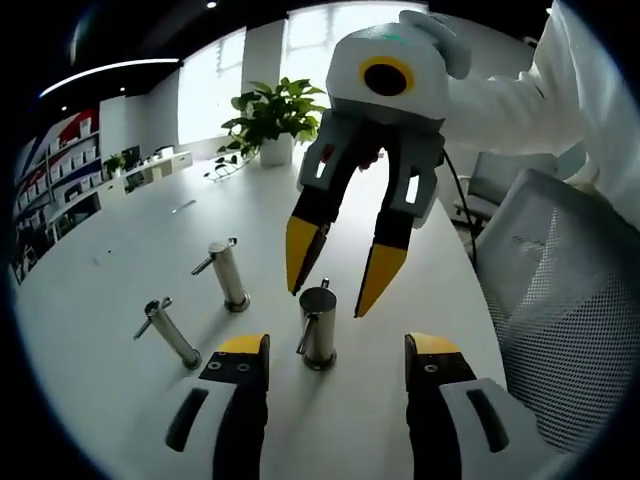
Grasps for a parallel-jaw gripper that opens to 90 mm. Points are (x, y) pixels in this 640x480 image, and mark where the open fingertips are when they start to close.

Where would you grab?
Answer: [[195, 277], [261, 280]]

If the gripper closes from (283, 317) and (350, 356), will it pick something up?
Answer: Yes

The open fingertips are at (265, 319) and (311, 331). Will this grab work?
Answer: No

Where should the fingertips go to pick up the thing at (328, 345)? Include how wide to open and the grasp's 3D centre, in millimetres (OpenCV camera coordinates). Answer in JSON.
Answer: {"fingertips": [[286, 320], [338, 358]], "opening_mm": 43, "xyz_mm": [-14, 58, 120]}

